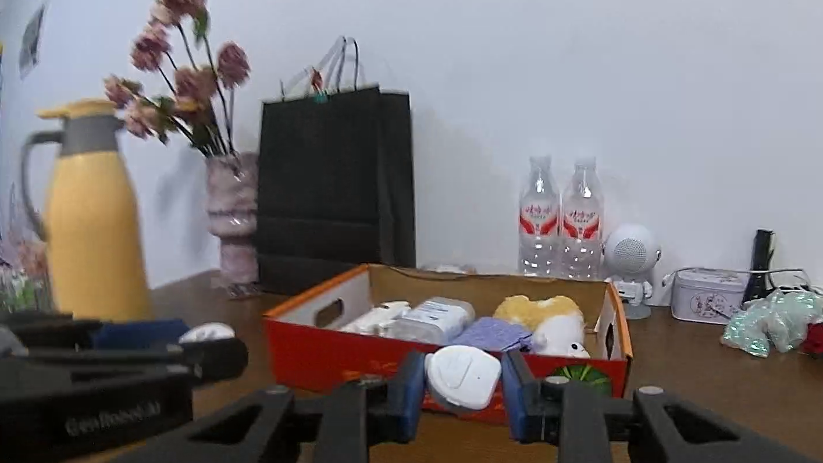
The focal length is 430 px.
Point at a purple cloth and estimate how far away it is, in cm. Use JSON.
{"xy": [495, 335], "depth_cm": 43.4}
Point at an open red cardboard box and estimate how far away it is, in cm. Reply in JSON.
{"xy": [323, 352], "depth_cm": 37.0}
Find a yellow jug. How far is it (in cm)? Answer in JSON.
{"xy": [93, 242], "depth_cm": 34.4}
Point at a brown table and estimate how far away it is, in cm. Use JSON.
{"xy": [724, 381], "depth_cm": 38.6}
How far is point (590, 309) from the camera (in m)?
0.528
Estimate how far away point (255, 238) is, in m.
0.705
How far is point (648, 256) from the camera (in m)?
0.572
